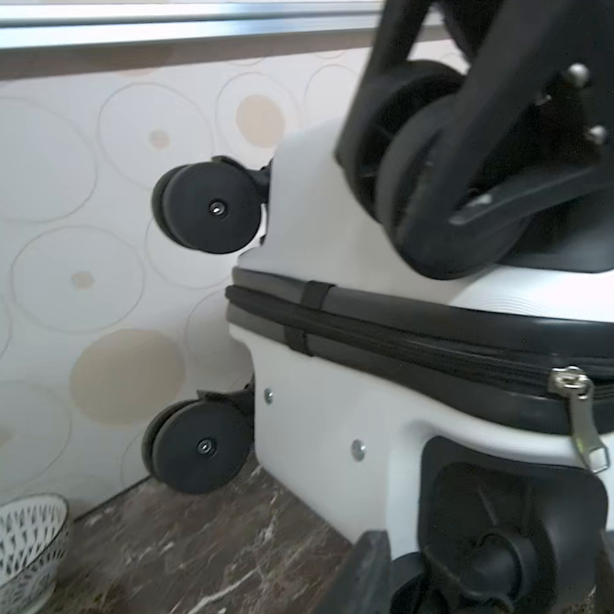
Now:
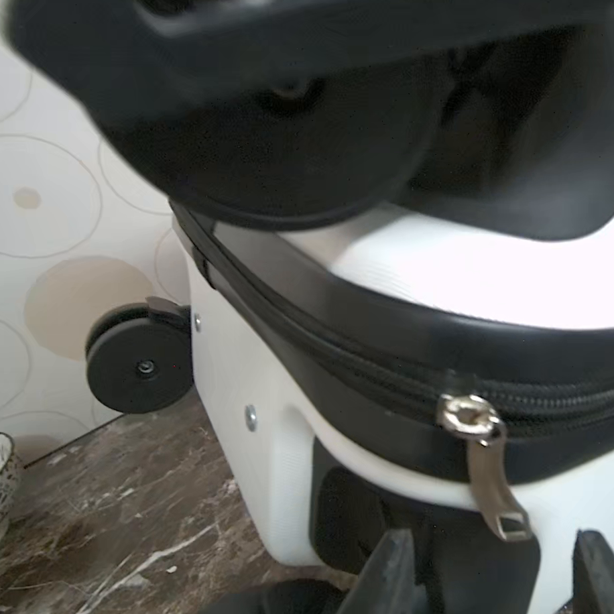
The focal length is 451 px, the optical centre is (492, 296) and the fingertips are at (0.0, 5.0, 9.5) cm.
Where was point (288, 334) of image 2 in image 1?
[418, 359]
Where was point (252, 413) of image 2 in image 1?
[361, 445]
